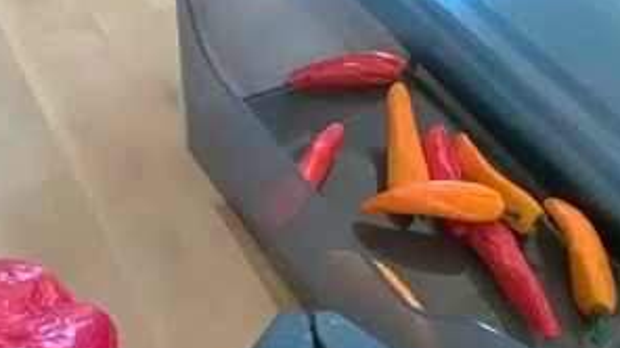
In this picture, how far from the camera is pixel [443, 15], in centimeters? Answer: Looks like 32.6 cm.
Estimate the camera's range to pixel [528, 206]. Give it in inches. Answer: It's roughly 10.8 in from the lens.
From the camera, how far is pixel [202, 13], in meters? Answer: Around 0.265 m.
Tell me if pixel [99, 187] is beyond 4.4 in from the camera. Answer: Yes
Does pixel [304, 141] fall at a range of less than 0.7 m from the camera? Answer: Yes
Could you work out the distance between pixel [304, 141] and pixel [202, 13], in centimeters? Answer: 7.0 cm or so.
